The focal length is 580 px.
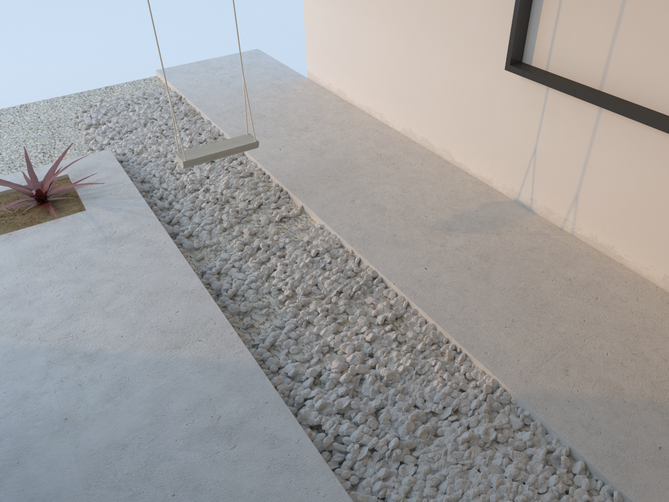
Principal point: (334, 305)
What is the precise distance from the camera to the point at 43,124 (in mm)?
4735

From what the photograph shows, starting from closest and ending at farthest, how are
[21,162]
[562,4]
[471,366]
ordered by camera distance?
[471,366]
[562,4]
[21,162]

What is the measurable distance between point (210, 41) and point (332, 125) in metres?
5.13

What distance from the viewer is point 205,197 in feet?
12.1

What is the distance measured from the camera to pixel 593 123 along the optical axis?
282cm

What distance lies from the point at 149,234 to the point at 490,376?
1.99 meters

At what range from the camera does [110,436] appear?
218cm

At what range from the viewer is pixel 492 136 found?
3.45 meters

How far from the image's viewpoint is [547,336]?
8.50ft

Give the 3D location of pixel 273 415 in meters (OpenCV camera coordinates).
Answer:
(-0.24, 0.42, 2.23)

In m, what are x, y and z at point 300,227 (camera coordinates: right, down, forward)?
(-0.20, -0.46, 3.41)

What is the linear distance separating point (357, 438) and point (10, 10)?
11.5 meters

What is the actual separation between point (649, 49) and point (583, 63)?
13.4 inches

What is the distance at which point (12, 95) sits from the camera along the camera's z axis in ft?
23.2

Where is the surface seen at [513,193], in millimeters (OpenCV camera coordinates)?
(1076, -673, 3474)

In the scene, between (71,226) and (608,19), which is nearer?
(608,19)

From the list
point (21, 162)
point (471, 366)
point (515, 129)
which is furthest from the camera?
point (21, 162)

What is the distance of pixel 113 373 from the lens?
2.43 metres

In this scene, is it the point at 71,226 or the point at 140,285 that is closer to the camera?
the point at 140,285

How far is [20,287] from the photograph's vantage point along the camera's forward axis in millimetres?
2898

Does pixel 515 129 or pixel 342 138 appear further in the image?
pixel 342 138

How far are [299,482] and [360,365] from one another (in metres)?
0.65

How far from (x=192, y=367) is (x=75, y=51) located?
304 inches
